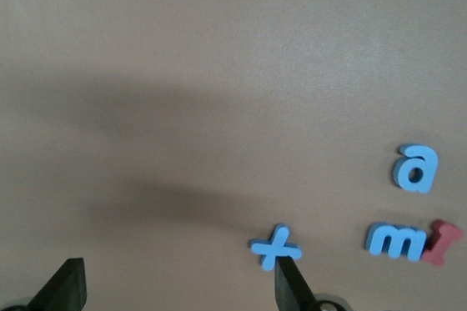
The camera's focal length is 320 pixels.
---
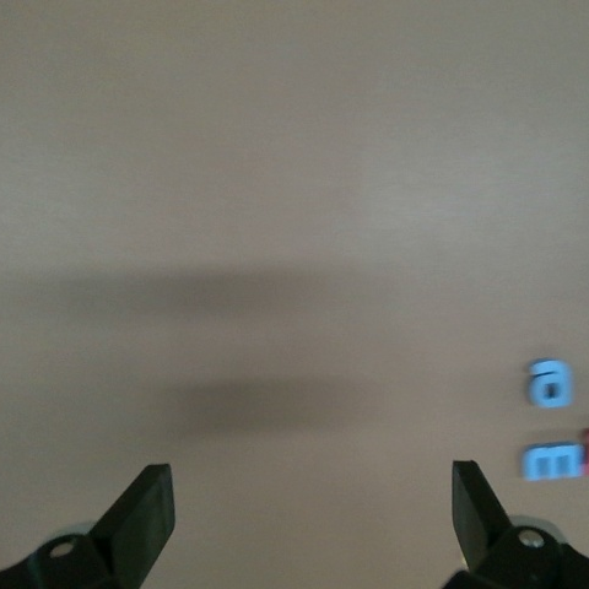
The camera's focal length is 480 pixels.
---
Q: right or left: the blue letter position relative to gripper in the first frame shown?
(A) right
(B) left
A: A
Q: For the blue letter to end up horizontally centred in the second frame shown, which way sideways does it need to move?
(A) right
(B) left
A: B
